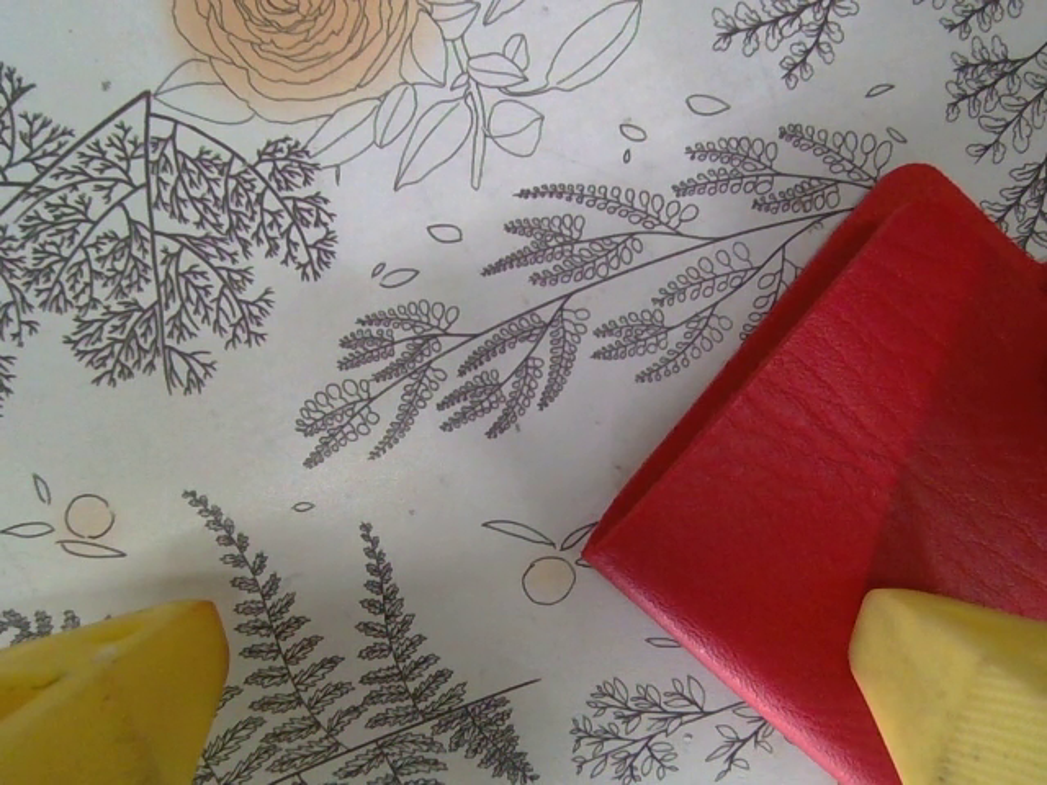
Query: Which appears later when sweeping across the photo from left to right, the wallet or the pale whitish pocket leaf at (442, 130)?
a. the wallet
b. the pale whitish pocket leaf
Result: a. the wallet
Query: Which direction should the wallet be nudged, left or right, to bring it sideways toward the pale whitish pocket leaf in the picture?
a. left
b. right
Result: a. left
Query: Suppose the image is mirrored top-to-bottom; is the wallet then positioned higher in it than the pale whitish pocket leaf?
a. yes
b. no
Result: a. yes
